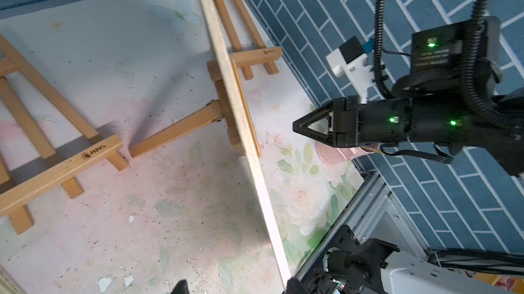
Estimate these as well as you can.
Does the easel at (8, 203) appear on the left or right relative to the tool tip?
Left
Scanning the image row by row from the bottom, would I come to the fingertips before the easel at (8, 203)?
Yes
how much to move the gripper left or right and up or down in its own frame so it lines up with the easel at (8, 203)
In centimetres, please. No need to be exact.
Left: 32 cm / down: 10 cm
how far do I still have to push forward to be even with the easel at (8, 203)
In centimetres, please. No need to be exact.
Approx. 18 cm
